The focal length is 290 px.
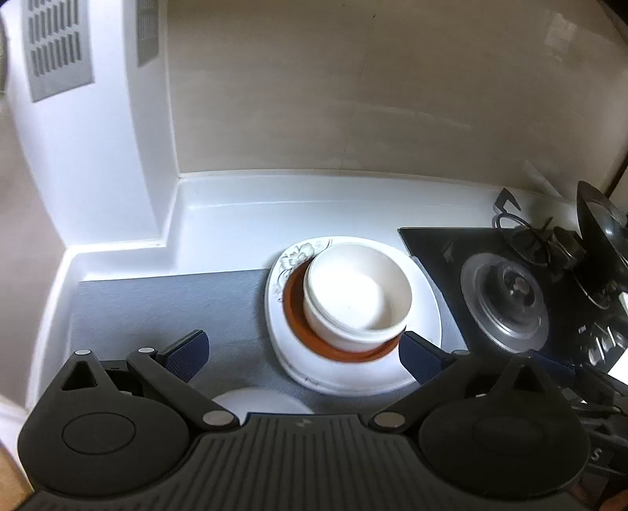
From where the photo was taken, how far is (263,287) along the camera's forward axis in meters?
0.376

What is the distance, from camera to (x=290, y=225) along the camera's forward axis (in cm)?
47.0

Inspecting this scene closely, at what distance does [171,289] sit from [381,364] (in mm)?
275

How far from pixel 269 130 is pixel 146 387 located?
432mm

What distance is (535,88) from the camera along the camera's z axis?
39.8cm

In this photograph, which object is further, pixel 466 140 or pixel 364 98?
pixel 466 140

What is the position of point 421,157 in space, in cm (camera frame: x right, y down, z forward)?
(21.3, -19.7, 51.3)

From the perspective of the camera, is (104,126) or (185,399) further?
(104,126)

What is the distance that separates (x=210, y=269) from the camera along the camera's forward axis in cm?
38.9

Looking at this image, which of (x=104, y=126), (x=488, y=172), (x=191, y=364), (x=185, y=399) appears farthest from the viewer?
(x=488, y=172)

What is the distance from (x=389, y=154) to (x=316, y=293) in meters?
0.328

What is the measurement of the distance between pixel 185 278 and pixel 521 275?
530 millimetres

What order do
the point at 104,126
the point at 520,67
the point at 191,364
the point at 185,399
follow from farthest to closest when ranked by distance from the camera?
the point at 520,67 > the point at 104,126 > the point at 191,364 > the point at 185,399

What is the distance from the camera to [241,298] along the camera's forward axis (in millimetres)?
361

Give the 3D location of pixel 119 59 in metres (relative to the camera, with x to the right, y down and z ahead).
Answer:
(-0.169, -0.178, 0.172)

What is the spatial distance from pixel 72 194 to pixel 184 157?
0.685 feet

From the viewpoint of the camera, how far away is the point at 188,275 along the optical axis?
14.53 inches

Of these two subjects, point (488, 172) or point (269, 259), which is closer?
point (269, 259)

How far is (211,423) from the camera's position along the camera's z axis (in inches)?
2.24

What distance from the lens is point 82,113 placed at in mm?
194

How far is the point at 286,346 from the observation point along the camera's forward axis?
30.9 cm

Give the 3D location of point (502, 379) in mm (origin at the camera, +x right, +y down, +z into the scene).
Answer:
(58, 36, 70)

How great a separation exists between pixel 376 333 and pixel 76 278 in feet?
1.275
